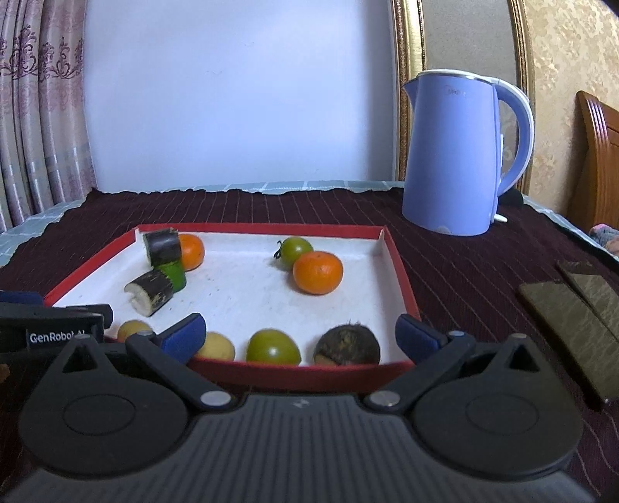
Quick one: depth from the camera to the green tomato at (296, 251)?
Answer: 27.8 centimeters
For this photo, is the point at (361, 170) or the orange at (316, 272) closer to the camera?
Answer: the orange at (316, 272)
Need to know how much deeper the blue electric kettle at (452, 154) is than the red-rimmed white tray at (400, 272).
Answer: 10.4 centimeters
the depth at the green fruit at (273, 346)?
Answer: 16.5 centimeters
